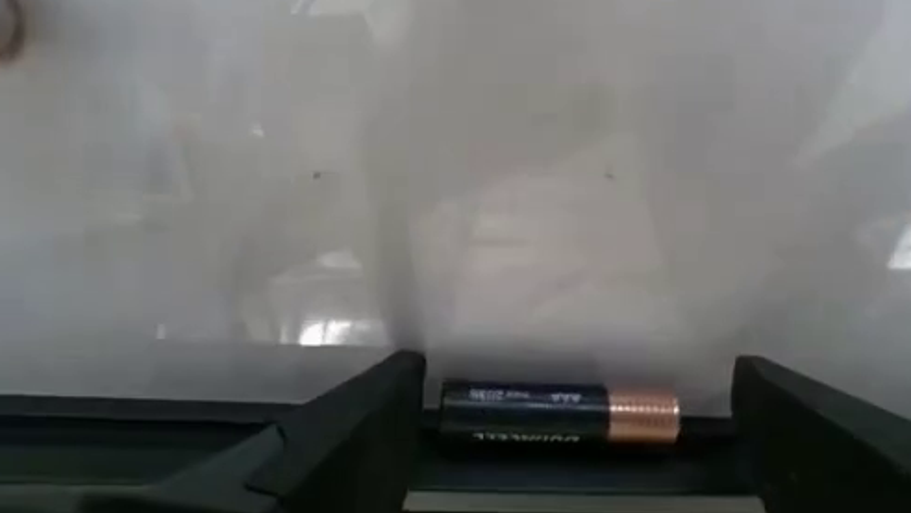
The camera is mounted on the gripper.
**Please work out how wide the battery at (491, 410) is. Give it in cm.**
about 1 cm

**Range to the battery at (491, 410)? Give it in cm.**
about 11 cm

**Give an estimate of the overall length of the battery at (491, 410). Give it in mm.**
about 45 mm

